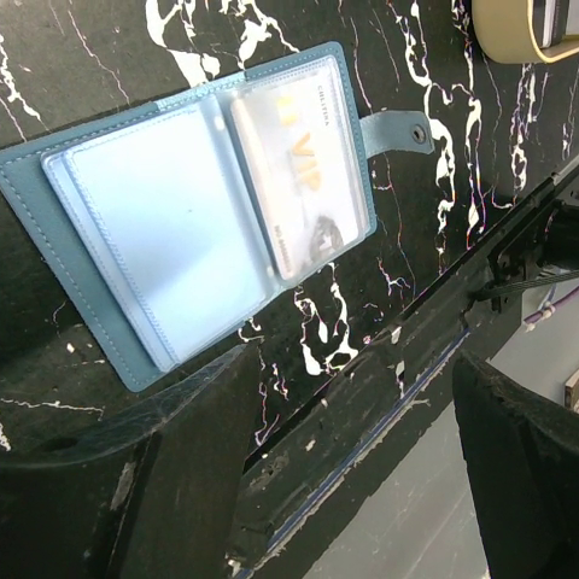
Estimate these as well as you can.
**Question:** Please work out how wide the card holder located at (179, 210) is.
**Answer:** 9.9 centimetres

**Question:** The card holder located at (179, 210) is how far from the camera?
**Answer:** 18.6 centimetres

